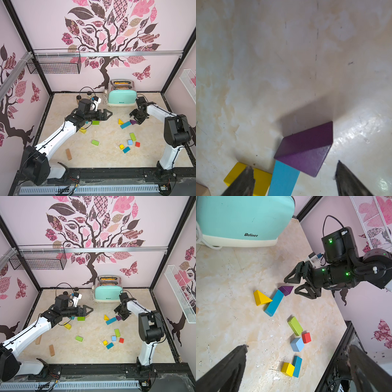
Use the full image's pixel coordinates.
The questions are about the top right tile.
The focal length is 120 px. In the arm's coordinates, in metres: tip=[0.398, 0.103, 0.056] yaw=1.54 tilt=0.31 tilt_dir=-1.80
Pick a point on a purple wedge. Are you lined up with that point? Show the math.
Purple wedge: pixel (304, 150)
Going straight down, the gripper lands at: (301, 157)
Offset right in the picture ≈ 0.001 m
Offset up in the picture ≈ 0.007 m
Picture right, in the arm's axes = (cos(yaw), sin(yaw)) = (cos(1.54), sin(1.54)) = (0.031, 1.000)
Picture up, in the arm's axes = (-sin(yaw), cos(yaw)) = (-1.000, 0.031)
Move = offset right * picture right + offset up * picture up = 0.001 * (0.031, 1.000) + 0.007 * (-1.000, 0.031) = (-0.007, 0.001) m
Target = tip + move = (0.398, 0.103) + (-0.007, 0.001) = (0.391, 0.104) m
Distance to move = sqrt((-0.007)^2 + 0.001^2) = 0.007 m
Lined up (within 0.02 m)? 0.007 < 0.02, so yes
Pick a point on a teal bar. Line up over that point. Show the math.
Teal bar: pixel (283, 183)
Going straight down, the gripper lands at: (301, 157)
Offset right in the picture ≈ -0.026 m
Offset up in the picture ≈ -0.060 m
Picture right, in the arm's axes = (cos(yaw), sin(yaw)) = (cos(1.54), sin(1.54)) = (0.031, 1.000)
Picture up, in the arm's axes = (-sin(yaw), cos(yaw)) = (-1.000, 0.031)
Move = offset right * picture right + offset up * picture up = -0.026 * (0.031, 1.000) + (-0.060) * (-1.000, 0.031) = (0.059, -0.028) m
Target = tip + move = (0.398, 0.103) + (0.059, -0.028) = (0.457, 0.075) m
Distance to move = sqrt(0.059^2 + (-0.028)^2) = 0.065 m
Lined up before the move (within 0.02 m)? 0.065 >= 0.02, so no
